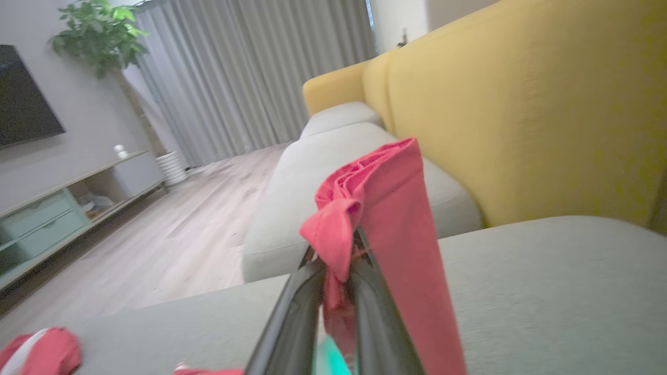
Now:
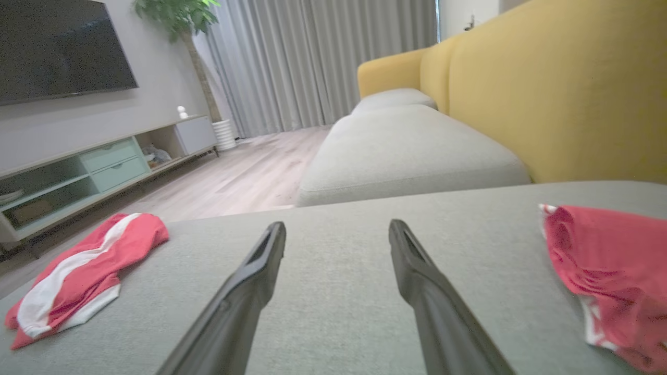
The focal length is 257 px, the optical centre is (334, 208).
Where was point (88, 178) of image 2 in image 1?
[16, 244]
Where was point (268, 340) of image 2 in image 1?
out of view
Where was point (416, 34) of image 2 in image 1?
[355, 46]
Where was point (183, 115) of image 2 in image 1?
[122, 154]
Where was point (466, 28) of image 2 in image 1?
[399, 43]
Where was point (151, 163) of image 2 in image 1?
[90, 214]
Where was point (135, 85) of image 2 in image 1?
[61, 130]
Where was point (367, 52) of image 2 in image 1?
[309, 67]
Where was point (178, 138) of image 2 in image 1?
[119, 181]
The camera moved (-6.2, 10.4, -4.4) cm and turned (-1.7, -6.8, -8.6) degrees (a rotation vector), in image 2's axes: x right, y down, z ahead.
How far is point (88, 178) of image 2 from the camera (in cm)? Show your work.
In image 1: (16, 244)
Lens distortion: too large to triangulate
Depth ≈ 170.5 cm
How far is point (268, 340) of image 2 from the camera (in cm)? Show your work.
In image 1: out of view, so can't triangulate
Depth ≈ 21.1 cm
